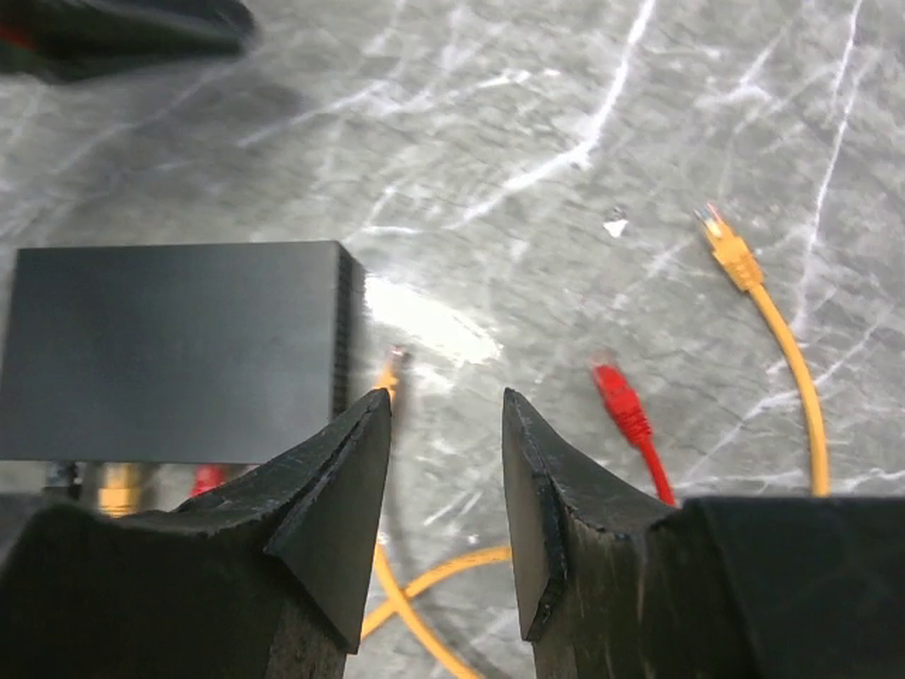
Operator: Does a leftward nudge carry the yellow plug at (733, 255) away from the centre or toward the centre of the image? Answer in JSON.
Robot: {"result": "toward the centre"}
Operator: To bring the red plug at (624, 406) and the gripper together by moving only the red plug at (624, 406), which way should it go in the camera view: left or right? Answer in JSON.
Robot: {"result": "left"}
